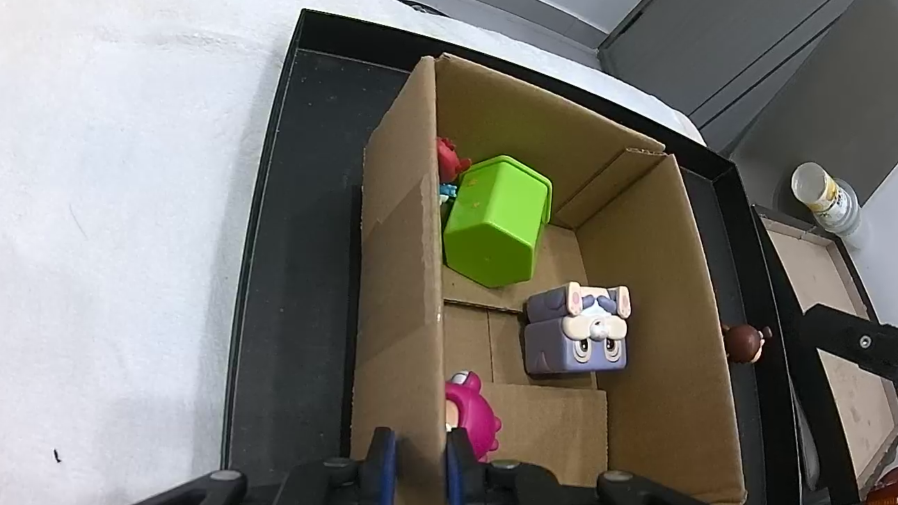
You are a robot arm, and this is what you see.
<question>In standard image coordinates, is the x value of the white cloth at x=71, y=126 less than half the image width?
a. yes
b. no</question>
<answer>a</answer>
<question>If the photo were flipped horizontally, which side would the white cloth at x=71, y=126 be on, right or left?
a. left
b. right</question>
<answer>b</answer>
